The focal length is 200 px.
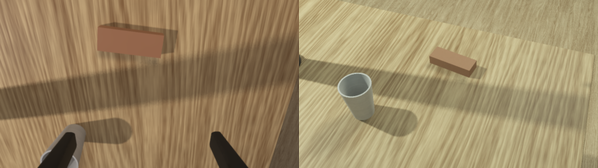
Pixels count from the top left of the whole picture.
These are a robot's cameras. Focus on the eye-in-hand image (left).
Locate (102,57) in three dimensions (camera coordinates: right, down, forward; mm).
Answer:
(-91, -51, 384)

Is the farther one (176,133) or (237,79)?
(176,133)

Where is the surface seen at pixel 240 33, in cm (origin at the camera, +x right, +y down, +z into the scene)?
(16.9, -9.5, 37.0)

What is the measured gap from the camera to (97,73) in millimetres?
397

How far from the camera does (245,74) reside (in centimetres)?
40.5

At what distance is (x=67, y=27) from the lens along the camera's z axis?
0.36 m

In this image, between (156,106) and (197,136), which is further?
(197,136)

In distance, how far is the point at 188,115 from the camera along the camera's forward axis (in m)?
0.44

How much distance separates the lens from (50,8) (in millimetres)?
346

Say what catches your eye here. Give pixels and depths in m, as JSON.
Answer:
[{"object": "block", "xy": [129, 41], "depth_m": 0.348}]

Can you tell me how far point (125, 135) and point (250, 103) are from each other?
0.29m

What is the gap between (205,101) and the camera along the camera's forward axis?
429 millimetres

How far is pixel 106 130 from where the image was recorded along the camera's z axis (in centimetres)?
45.6

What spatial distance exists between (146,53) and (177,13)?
90 millimetres

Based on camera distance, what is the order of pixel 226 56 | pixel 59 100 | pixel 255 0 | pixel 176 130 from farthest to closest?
pixel 176 130, pixel 59 100, pixel 226 56, pixel 255 0

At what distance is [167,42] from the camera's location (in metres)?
0.37

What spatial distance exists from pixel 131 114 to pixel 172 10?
230 millimetres

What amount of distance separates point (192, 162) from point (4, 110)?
45.3 cm
